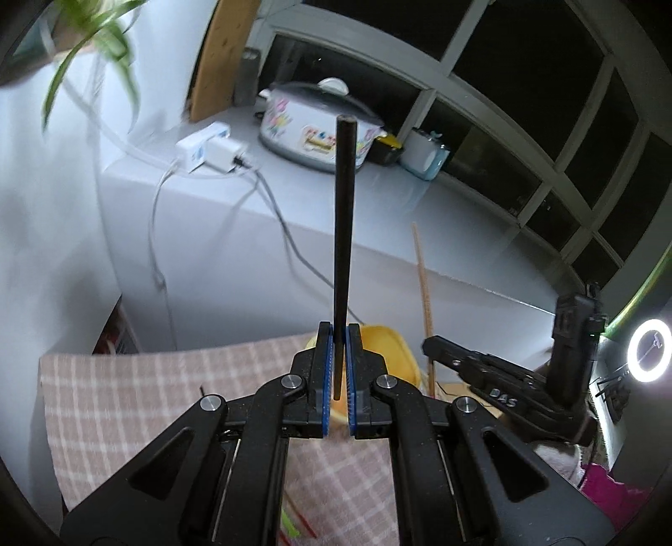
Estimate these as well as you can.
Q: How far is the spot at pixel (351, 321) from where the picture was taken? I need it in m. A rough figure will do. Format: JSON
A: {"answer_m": 0.49}
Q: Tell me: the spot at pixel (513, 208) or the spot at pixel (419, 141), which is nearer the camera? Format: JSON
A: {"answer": "spot at pixel (419, 141)"}
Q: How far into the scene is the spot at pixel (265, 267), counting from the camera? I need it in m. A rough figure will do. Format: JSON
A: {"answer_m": 0.40}
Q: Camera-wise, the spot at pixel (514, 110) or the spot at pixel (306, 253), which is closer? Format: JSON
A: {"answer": "spot at pixel (306, 253)"}
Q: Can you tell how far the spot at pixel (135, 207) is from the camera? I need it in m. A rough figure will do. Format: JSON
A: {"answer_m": 0.31}
